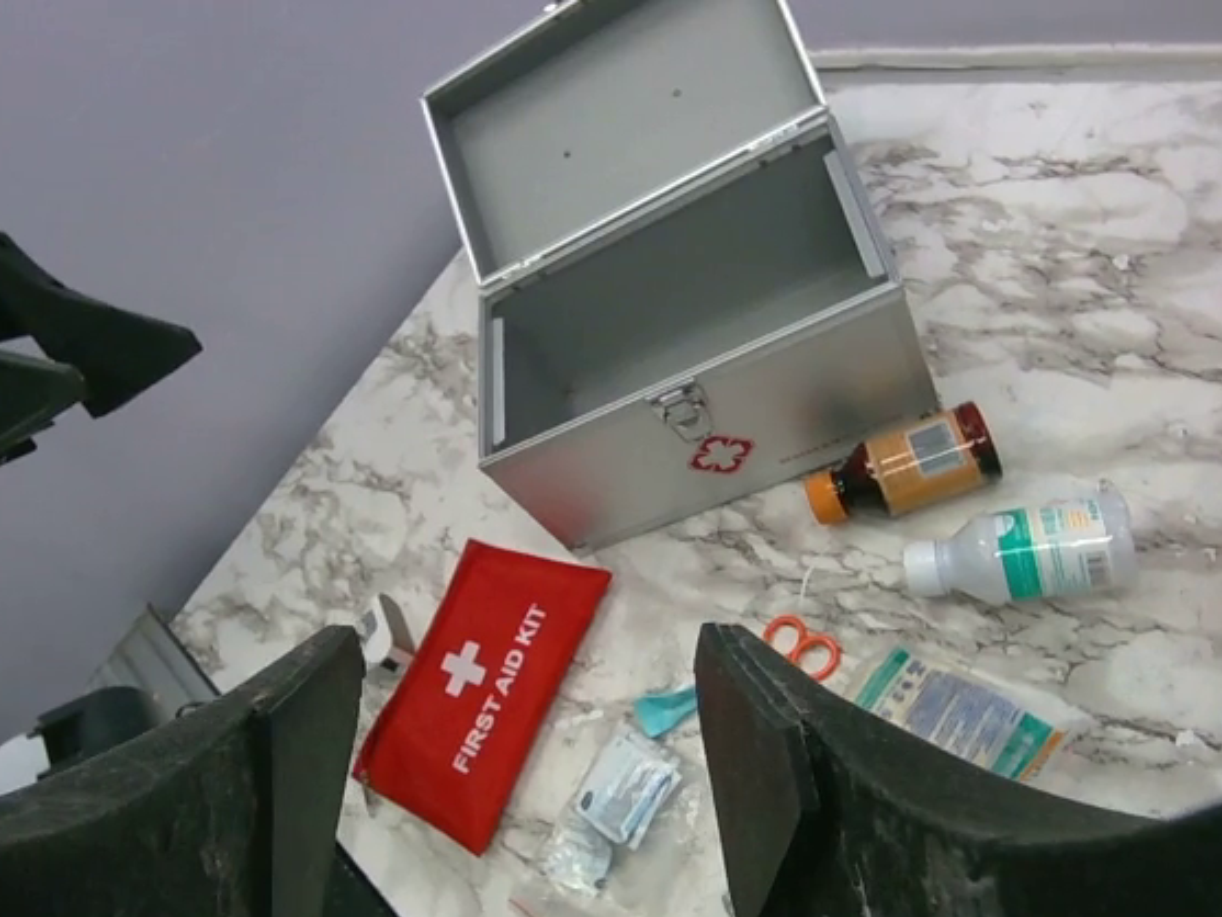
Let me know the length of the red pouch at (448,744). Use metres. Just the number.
0.182
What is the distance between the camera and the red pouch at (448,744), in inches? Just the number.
21.5
